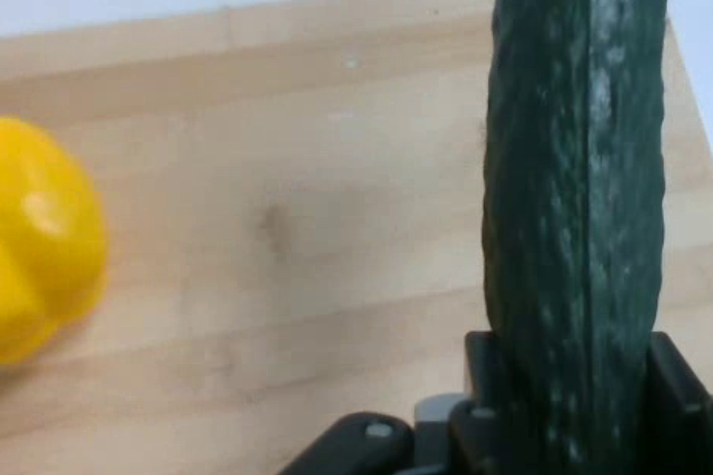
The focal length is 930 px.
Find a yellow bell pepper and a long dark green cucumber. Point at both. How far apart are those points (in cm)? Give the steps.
Yellow bell pepper: at (2, 241), depth ≈ 30.0 cm
Long dark green cucumber: at (581, 156), depth ≈ 15.4 cm
Offset across the image ≈ 16.0 cm
Depth offset = 30.0 − 15.4 = 14.6 cm
Distance = √(offset across the image² + depth offset²) = √(16.0² + 14.6²) = 21.7 cm
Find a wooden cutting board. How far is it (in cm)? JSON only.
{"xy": [307, 262], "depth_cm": 37.0}
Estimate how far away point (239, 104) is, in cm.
38.9
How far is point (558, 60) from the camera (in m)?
0.156
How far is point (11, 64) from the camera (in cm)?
38.6
